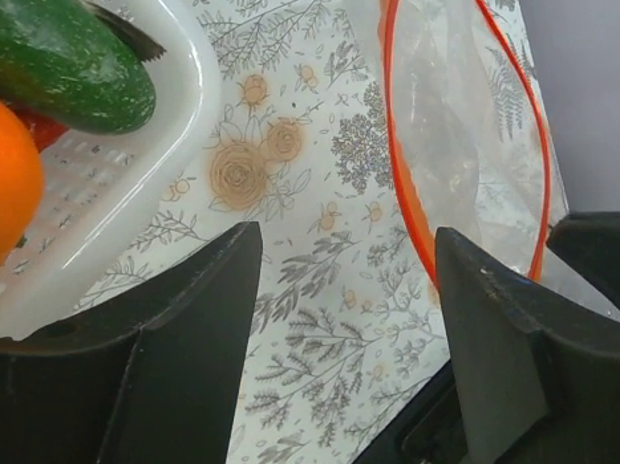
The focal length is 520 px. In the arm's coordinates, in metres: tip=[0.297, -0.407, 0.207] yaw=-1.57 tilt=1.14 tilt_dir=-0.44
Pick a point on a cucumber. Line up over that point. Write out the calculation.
Cucumber: pixel (17, 37)
Where the gripper would land: (123, 228)
Gap right in the picture ≈ -0.071 m
Gap up in the picture ≈ 0.062 m
Picture right, in the arm's axes = (cos(yaw), sin(yaw)) = (cos(-1.57), sin(-1.57)) = (0.001, -1.000)
Picture up, in the arm's axes = (-sin(yaw), cos(yaw)) = (1.000, 0.001)
Move = gap right × picture right + gap up × picture up = -0.071 × (0.001, -1.000) + 0.062 × (1.000, 0.001) = (0.062, 0.071) m
New position = tip + move = (0.297, -0.407) + (0.062, 0.071) = (0.359, -0.336) m
Distance to move = √(0.062² + 0.071²) = 0.094 m
Lined up before the move (within 0.02 m)? 0.094 ≥ 0.02, so no
